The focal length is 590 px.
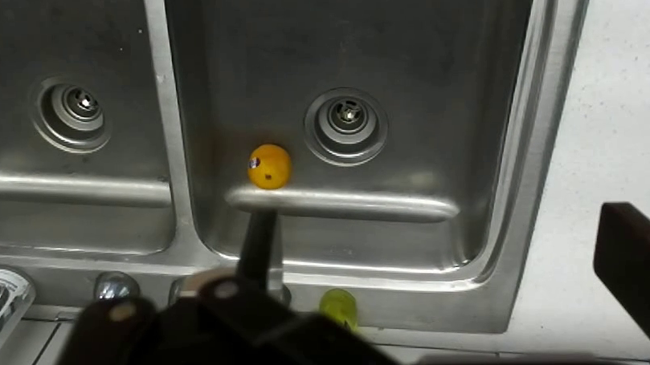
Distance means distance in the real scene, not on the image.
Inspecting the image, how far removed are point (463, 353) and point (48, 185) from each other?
2.057ft

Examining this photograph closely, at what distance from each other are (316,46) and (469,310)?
1.284 feet

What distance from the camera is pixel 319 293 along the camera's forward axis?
76.6 centimetres

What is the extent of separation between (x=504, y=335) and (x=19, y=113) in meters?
0.727

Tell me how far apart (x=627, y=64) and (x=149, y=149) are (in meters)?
0.601

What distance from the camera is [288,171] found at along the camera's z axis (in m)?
0.775

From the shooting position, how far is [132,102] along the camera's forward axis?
2.581ft

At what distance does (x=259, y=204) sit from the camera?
2.700 ft

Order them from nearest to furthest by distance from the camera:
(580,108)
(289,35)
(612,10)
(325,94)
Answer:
(612,10), (580,108), (289,35), (325,94)

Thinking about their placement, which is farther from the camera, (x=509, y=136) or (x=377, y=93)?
(x=377, y=93)

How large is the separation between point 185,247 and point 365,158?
0.879 feet

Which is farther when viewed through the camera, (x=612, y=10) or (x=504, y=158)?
(x=504, y=158)

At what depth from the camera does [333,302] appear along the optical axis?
75.8 centimetres

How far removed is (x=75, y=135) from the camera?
2.745 feet

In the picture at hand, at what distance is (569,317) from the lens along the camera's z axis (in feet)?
2.516

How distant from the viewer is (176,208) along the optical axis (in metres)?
0.719

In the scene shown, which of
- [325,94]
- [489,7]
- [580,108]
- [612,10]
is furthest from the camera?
[325,94]

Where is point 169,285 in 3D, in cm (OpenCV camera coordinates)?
(-20.5, 13.5, 78.1)

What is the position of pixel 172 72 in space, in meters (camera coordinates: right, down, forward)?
(-0.162, -0.117, 0.618)

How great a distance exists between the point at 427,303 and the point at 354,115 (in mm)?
269

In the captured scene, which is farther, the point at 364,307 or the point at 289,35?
the point at 364,307

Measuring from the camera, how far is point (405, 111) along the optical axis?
0.761m

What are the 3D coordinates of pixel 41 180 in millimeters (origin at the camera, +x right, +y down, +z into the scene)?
(-406, -3, 842)
